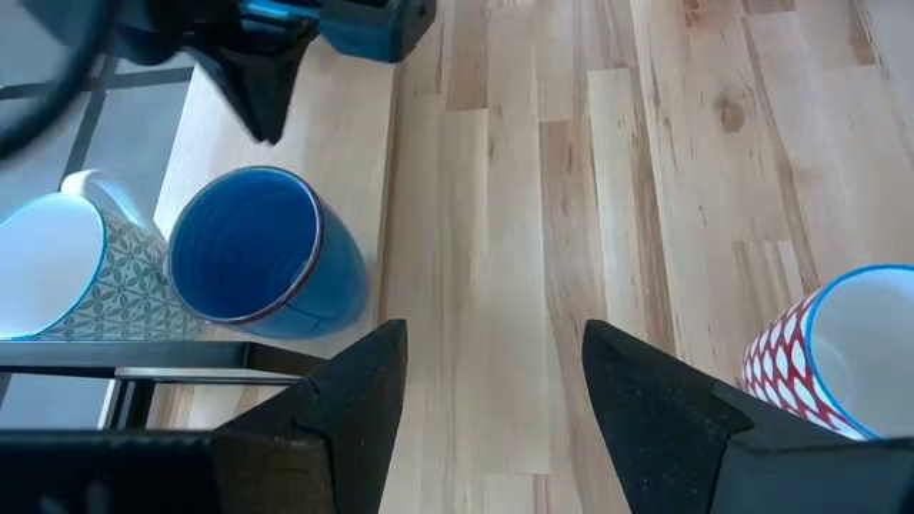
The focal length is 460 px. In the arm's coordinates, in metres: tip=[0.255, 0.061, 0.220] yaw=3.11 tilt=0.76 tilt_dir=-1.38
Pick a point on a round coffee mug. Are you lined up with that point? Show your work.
Round coffee mug: pixel (830, 357)
Where the gripper would land, going straight down: (545, 412)
Gap right in the picture ≈ 0.183 m
Gap up in the picture ≈ 0.029 m
Picture right, in the arm's axes = (cos(yaw), sin(yaw)) = (cos(3.11), sin(3.11)) = (-1.000, 0.032)
Picture up, in the arm's axes = (-sin(yaw), cos(yaw)) = (-0.032, -1.000)
Move = gap right × picture right + gap up × picture up = 0.183 × (-1.000, 0.032) + 0.029 × (-0.032, -1.000) = (-0.184, -0.023) m
Goal = tip + move = (0.255, 0.061) + (-0.184, -0.023) = (0.071, 0.038) m
Length of the move = √((-0.184)² + (-0.023)²) = 0.185 m
Lined up (within 0.02 m)? 0.185 ≥ 0.02, so no
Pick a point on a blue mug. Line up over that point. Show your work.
Blue mug: pixel (267, 276)
Where the gripper would land, going straight down: (545, 412)
Gap right in the picture ≈ -0.164 m
Gap up in the picture ≈ 0.080 m
Picture right, in the arm's axes = (cos(yaw), sin(yaw)) = (cos(3.11), sin(3.11)) = (-1.000, 0.032)
Picture up, in the arm's axes = (-sin(yaw), cos(yaw)) = (-0.032, -1.000)
Move = gap right × picture right + gap up × picture up = -0.164 × (-1.000, 0.032) + 0.080 × (-0.032, -1.000) = (0.161, -0.085) m
Goal = tip + move = (0.255, 0.061) + (0.161, -0.085) = (0.416, -0.024) m
Length of the move = √(0.161² + (-0.085)²) = 0.182 m
Lined up before the move (within 0.02 m)? 0.182 ≥ 0.02, so no
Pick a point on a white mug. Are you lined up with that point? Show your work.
White mug: pixel (83, 284)
Where the gripper would land, going straight down: (545, 412)
Gap right in the picture ≈ -0.227 m
Gap up in the picture ≈ 0.057 m
Picture right, in the arm's axes = (cos(yaw), sin(yaw)) = (cos(3.11), sin(3.11)) = (-1.000, 0.032)
Picture up, in the arm's axes = (-sin(yaw), cos(yaw)) = (-0.032, -1.000)
Move = gap right × picture right + gap up × picture up = -0.227 × (-1.000, 0.032) + 0.057 × (-0.032, -1.000) = (0.225, -0.064) m
Goal = tip + move = (0.255, 0.061) + (0.225, -0.064) = (0.480, -0.003) m
Length of the move = √(0.225² + (-0.064)²) = 0.234 m
Lined up (within 0.02 m)? 0.234 ≥ 0.02, so no
